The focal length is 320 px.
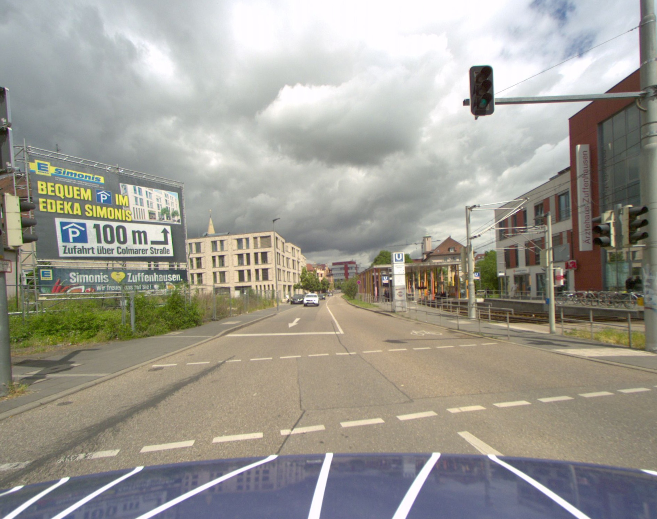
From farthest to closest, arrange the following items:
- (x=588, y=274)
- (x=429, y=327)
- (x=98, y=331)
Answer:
(x=588, y=274)
(x=429, y=327)
(x=98, y=331)

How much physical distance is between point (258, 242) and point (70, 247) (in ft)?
175

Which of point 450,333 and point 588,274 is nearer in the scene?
point 450,333

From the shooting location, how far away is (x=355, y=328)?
1418 cm

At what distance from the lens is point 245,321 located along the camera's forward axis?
17.6 m

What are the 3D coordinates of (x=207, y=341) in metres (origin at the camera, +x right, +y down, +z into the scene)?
(-4.21, 2.87, 10.74)

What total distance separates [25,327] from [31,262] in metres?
21.4

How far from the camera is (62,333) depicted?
36.5ft

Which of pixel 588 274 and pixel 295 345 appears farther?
pixel 588 274

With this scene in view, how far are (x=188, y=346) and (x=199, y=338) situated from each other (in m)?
1.61

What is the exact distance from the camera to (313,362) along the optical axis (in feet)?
24.3

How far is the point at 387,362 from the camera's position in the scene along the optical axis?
7.23 metres

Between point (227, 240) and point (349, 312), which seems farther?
point (227, 240)

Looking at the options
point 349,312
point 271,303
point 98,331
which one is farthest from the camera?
point 271,303

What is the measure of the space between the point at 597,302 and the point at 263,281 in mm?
54864

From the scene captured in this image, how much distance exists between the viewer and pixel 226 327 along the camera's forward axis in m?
14.7

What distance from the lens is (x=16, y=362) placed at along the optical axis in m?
8.02

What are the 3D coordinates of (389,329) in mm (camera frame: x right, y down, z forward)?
(2631, 3064, 13412)

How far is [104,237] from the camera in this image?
14.1 metres

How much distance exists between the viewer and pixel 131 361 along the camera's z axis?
795 centimetres

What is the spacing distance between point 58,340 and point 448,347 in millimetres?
12894

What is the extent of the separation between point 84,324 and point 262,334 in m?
6.24

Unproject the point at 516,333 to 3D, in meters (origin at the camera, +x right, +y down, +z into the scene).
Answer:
(6.98, 2.77, 11.48)
